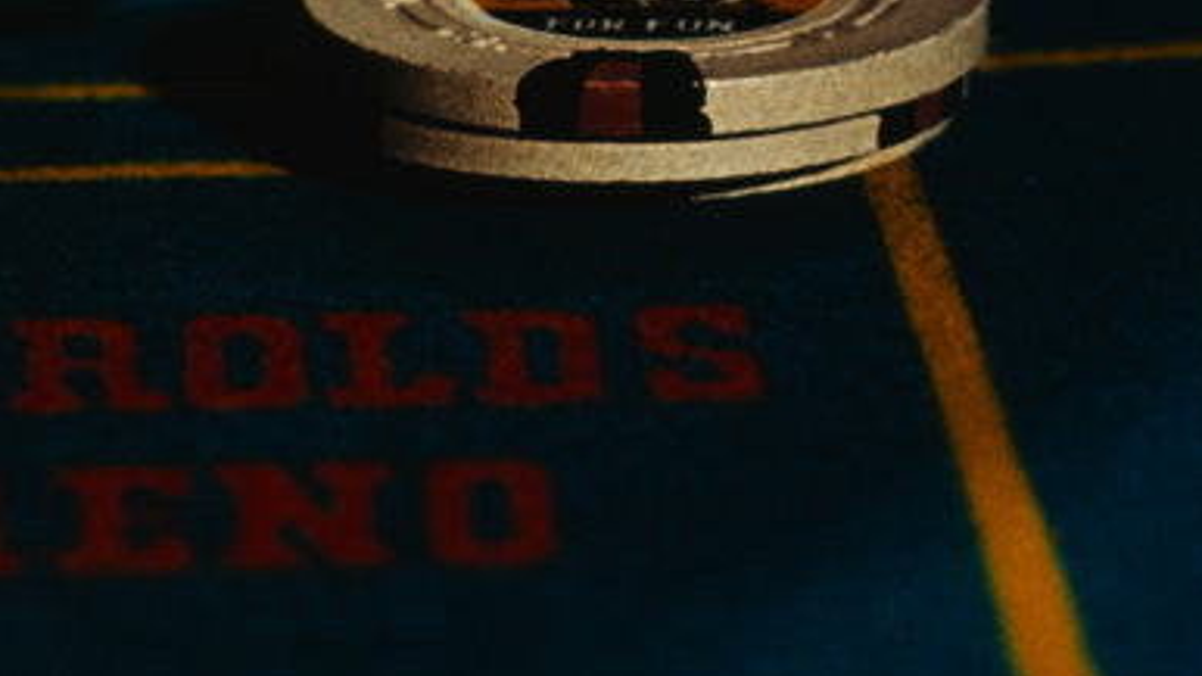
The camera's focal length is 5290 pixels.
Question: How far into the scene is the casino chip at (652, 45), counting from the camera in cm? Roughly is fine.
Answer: 31cm

